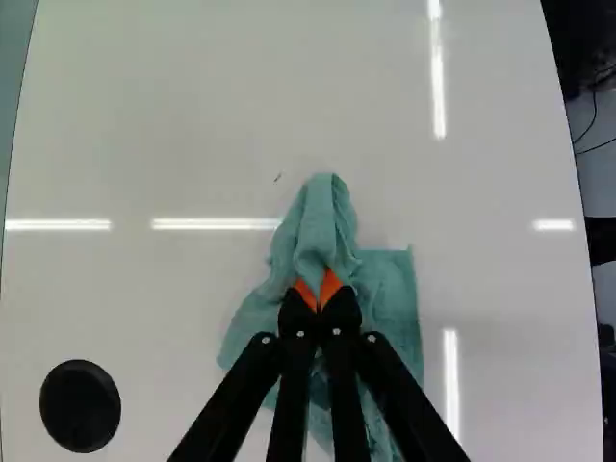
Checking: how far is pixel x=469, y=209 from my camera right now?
22.5 cm
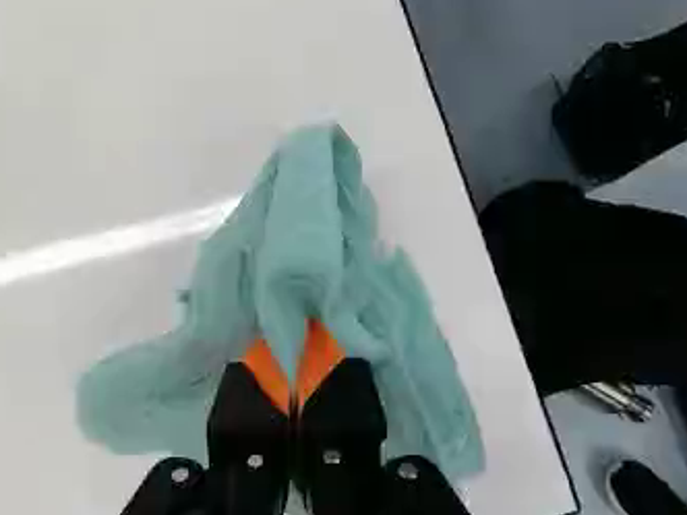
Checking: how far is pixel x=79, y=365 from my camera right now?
24.9 cm
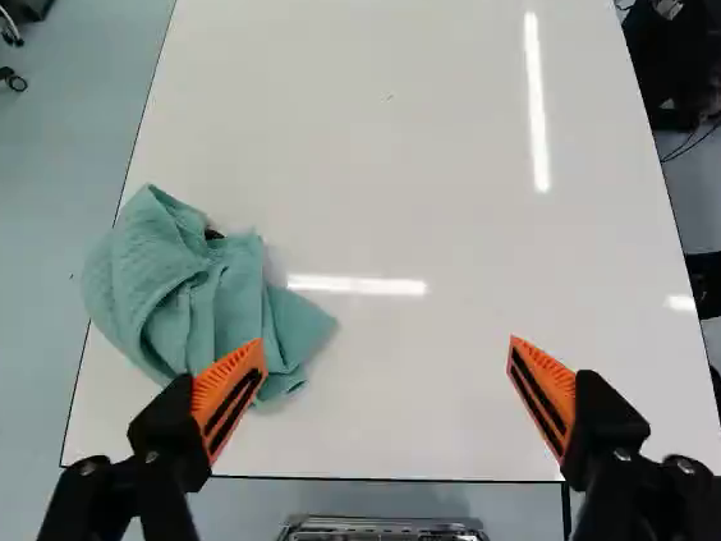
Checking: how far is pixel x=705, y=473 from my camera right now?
8.4 cm
